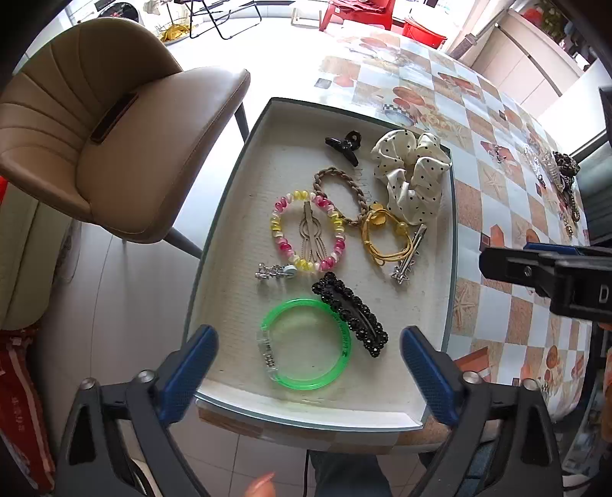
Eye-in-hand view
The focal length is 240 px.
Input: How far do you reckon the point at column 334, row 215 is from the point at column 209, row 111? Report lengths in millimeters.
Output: 403mm
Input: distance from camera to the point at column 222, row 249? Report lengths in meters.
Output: 0.196m
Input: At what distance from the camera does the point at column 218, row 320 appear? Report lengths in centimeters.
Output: 19.1cm
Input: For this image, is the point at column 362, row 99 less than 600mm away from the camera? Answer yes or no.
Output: Yes
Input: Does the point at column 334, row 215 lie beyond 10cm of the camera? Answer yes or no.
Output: Yes
